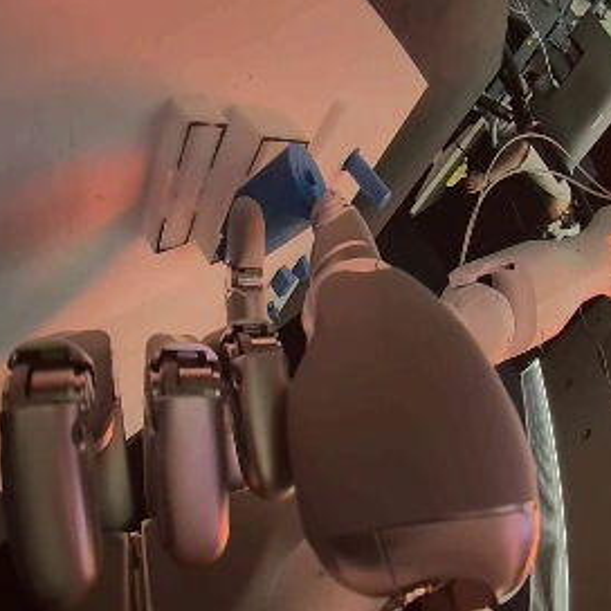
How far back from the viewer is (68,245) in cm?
9.6

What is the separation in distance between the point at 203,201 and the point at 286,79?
0.206ft

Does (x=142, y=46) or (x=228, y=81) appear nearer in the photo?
(x=142, y=46)

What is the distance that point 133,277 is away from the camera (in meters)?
0.143

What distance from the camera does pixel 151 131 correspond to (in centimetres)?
9.6

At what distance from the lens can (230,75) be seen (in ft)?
0.346

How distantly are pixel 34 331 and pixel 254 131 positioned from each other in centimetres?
12.4

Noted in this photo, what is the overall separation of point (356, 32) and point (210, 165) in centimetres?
10.4

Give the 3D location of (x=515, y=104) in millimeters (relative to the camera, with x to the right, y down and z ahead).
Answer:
(540, -409, 600)

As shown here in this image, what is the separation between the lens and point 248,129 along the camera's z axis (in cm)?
11.5

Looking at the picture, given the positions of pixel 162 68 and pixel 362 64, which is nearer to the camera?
pixel 162 68

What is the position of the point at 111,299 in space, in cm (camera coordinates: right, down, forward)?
(-10.3, -0.2, 14.0)

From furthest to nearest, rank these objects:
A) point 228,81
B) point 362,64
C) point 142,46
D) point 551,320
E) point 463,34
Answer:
point 551,320 > point 463,34 > point 362,64 > point 228,81 > point 142,46

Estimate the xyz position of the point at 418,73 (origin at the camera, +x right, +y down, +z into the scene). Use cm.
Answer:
(10.8, -17.4, 24.1)

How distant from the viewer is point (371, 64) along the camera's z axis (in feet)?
0.573

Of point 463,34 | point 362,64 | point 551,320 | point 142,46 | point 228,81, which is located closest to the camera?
point 142,46

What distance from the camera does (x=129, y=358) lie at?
19.5 cm

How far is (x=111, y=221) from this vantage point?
10.8 cm

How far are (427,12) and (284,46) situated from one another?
0.148 m

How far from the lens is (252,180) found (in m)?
0.127

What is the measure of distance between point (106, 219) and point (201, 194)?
4.1 centimetres

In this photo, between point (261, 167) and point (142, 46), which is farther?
point (261, 167)

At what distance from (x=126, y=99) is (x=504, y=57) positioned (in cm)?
80.7
